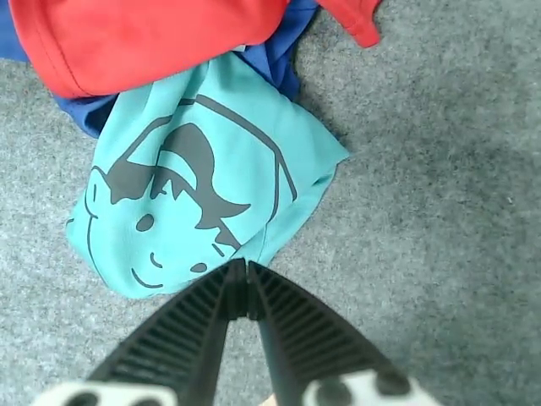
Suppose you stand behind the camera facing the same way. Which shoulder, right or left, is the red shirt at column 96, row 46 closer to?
Left.
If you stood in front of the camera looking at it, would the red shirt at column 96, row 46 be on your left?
No.
